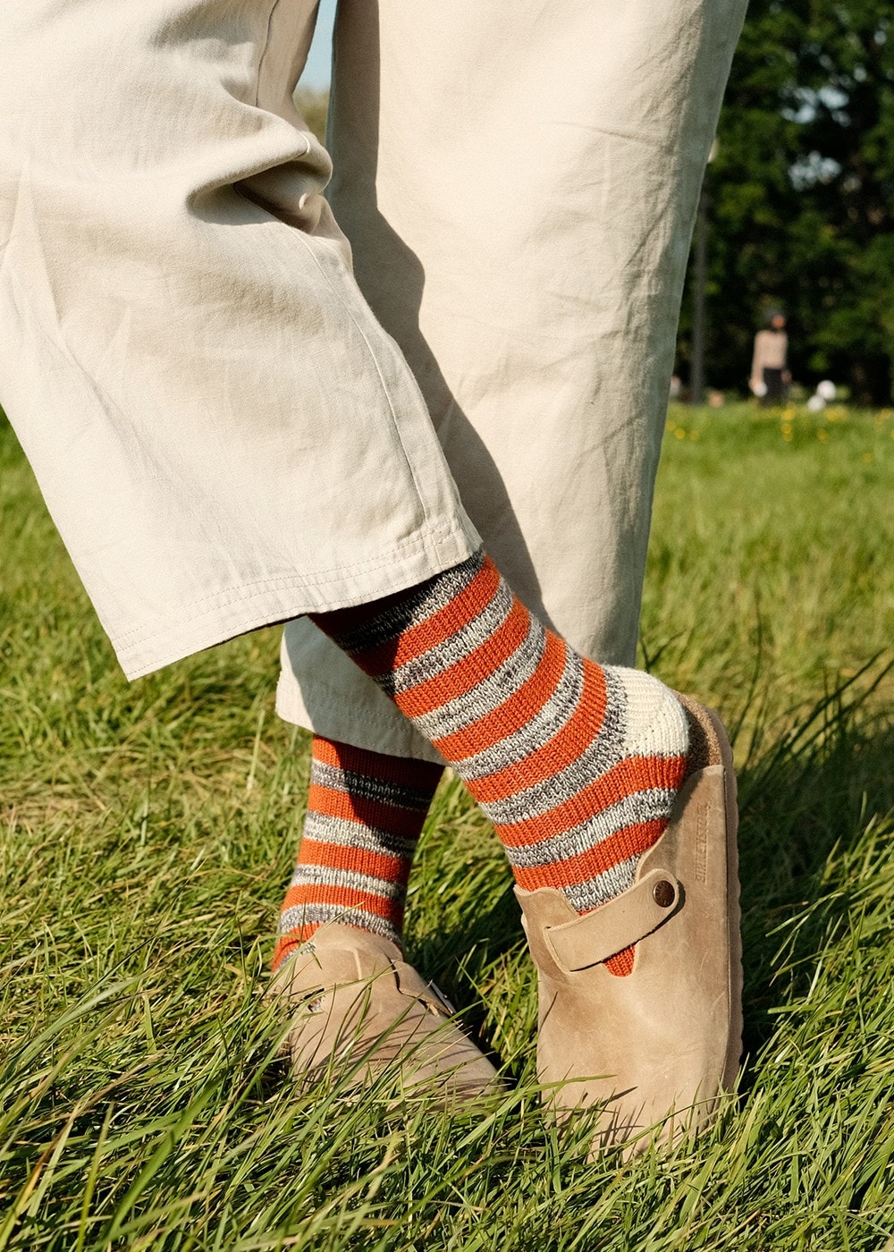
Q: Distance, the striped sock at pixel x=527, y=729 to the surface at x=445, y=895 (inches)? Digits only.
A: 12.9
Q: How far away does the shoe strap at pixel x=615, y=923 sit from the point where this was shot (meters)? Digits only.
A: 1.059
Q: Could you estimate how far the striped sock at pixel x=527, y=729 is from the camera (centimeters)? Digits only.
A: 105.1
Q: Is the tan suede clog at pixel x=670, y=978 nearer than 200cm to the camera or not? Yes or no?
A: yes
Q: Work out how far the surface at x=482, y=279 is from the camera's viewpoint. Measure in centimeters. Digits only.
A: 111.8
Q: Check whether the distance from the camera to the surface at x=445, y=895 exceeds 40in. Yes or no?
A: yes
